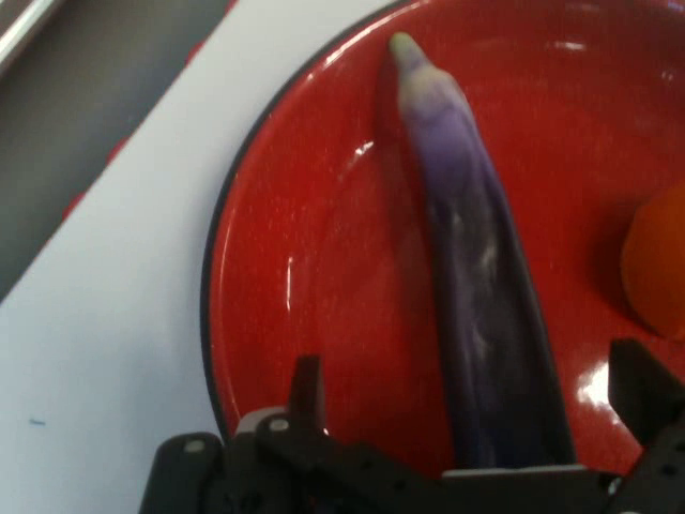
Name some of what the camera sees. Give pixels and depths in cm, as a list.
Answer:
- purple eggplant (482, 301): 21.9 cm
- red plate (279, 278): 24.4 cm

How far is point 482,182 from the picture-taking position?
0.746 feet

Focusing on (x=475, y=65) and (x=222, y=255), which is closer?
(x=222, y=255)

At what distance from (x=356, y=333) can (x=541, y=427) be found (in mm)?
73

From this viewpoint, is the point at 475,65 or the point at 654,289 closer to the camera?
the point at 654,289

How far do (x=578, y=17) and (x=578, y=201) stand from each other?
7.2 cm

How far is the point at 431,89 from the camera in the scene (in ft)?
0.776

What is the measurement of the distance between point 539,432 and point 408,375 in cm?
5.2

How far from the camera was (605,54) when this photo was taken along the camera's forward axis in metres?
0.259

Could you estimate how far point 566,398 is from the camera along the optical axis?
0.241 meters

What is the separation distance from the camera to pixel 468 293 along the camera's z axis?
8.66 inches

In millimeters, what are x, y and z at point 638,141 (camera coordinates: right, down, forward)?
(116, -45, 258)

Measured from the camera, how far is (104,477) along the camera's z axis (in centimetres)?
24.0

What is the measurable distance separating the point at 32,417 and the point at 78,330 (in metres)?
0.036

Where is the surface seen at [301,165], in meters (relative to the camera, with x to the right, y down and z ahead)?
(-0.016, -0.034, 0.245)

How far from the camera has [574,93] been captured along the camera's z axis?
26.1 centimetres

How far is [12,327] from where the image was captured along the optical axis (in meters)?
0.252
